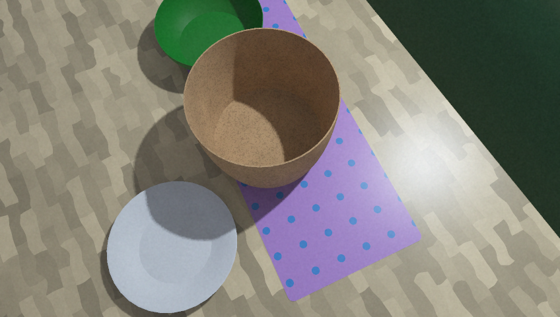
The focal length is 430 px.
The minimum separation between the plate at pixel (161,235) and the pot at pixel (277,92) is 40 mm.
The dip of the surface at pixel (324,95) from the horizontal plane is 83 degrees.
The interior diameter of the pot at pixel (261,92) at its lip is 237 mm.
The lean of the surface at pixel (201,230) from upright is 90 degrees.
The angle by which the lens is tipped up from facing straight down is 21 degrees.
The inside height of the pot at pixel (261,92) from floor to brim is 161 mm.
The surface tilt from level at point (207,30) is 0 degrees.
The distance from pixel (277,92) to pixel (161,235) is 344 mm.
